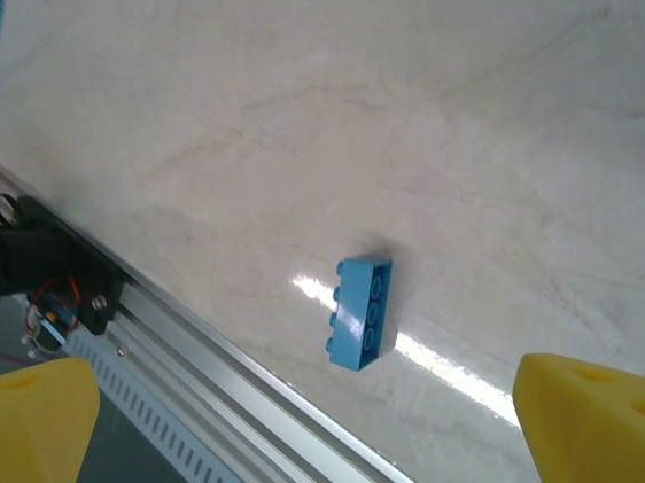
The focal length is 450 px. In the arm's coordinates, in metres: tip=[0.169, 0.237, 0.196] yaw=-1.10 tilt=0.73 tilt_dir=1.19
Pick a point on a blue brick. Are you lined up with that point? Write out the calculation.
Blue brick: pixel (365, 313)
Spot straight below the gripper: (471, 287)
Error right in the image ≈ -0.054 m
Error up in the image ≈ -0.014 m
Image right, in the arm's axes = (cos(yaw), sin(yaw)) = (cos(-1.10), sin(-1.10)) = (0.454, -0.891)
Image up, in the arm's axes = (-sin(yaw), cos(yaw)) = (0.891, 0.454)
Move = error right · image right + error up · image up = -0.054 · (0.454, -0.891) + (-0.014) · (0.891, 0.454) = (-0.037, 0.042) m
New position = tip + move = (0.169, 0.237) + (-0.037, 0.042) = (0.132, 0.279) m
Length of the move = √((-0.037)² + 0.042²) = 0.056 m
Lined up (within 0.02 m)? 0.056 ≥ 0.02, so no
